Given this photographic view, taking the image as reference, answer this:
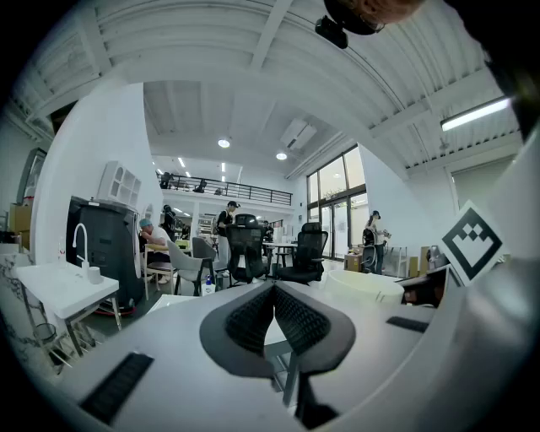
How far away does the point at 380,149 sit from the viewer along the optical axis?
1.615 metres

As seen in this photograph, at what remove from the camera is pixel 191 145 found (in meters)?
5.157

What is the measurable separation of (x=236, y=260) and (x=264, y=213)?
17.164 ft

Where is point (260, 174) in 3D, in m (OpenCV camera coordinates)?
(-0.588, -2.341, 6.681)

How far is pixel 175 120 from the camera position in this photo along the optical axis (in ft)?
13.423

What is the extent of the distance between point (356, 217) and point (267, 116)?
499.0 centimetres

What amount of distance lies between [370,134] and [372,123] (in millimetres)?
183

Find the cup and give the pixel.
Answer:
(364, 287)

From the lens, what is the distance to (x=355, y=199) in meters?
3.848

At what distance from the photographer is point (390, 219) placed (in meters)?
2.494

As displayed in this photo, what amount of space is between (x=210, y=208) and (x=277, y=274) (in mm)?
5549

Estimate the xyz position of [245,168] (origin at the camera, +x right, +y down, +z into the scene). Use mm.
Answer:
(-1382, -2609, 6448)

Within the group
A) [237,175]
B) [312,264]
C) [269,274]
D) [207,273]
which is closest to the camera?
[207,273]

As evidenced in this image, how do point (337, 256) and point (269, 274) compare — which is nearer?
point (269, 274)

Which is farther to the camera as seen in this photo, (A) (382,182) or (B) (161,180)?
(B) (161,180)

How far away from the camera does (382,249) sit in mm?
1984

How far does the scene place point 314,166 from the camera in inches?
216.95

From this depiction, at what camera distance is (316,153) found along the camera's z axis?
15.207 feet
